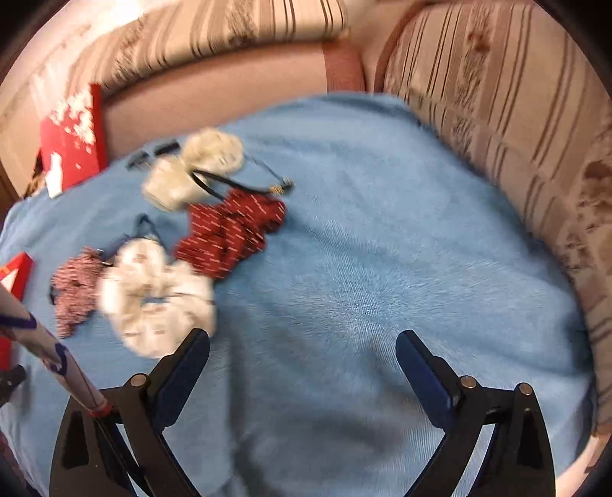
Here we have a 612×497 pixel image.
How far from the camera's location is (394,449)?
93mm

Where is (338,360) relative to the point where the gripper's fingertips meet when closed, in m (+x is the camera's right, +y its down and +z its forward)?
(0.021, 0.021, 0.002)

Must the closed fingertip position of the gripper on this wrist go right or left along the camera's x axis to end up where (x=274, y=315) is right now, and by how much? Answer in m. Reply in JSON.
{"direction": "left", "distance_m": 0.020}

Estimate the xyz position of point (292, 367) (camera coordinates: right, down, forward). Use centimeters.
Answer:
(-0.6, 6.1, 13.1)

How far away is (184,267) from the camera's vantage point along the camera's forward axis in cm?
15.2

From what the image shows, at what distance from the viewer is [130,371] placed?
0.128 metres

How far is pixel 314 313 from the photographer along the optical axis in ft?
0.501

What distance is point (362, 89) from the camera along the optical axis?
43.3cm

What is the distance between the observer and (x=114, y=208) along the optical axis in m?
0.245

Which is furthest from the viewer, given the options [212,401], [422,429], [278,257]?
[278,257]

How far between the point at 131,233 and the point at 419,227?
12.01 inches

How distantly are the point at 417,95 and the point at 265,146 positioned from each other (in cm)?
30.7

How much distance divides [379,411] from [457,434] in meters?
0.077

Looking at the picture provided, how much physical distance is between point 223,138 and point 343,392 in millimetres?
291

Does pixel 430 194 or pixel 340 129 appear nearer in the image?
pixel 430 194

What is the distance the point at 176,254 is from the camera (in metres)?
0.159

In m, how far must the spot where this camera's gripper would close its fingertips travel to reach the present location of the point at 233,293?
0.065

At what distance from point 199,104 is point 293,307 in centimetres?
51.0

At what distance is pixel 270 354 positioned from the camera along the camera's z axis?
0.136 metres

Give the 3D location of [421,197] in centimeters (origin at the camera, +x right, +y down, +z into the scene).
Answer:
(12.6, -7.0, 21.9)

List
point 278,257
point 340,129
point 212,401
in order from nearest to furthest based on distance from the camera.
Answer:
point 212,401 < point 278,257 < point 340,129

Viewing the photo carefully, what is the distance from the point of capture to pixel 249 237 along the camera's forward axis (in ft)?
0.577

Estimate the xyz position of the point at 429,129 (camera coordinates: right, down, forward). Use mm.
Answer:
(235, -248, 336)

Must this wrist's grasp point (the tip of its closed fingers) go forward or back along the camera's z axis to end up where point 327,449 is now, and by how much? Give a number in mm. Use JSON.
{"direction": "back", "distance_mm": 31}

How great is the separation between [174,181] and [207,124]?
32.6cm

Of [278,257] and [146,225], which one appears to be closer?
[278,257]

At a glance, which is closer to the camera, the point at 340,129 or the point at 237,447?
the point at 237,447
